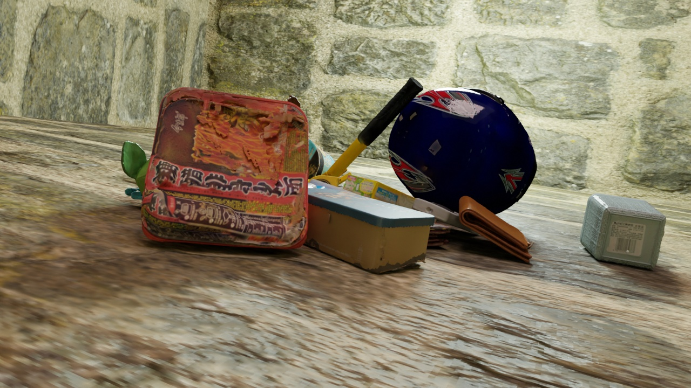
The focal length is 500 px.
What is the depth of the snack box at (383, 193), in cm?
79.9
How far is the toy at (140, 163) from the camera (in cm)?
68.3
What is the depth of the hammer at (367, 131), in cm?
95.0
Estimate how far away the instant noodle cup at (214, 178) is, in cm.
53.9
